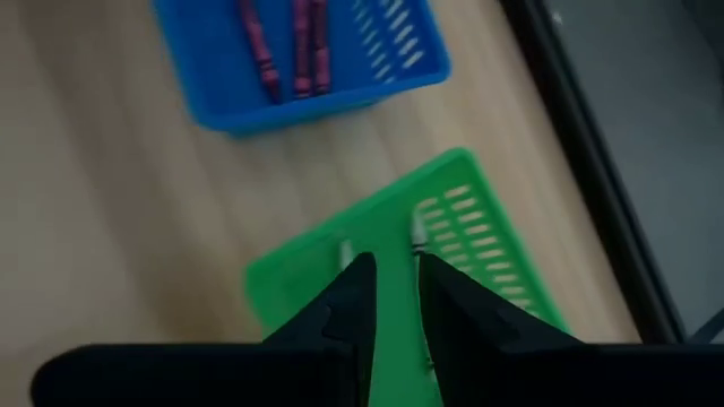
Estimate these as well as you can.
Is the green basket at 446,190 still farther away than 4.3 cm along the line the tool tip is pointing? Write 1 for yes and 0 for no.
1

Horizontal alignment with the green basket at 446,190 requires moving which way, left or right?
right

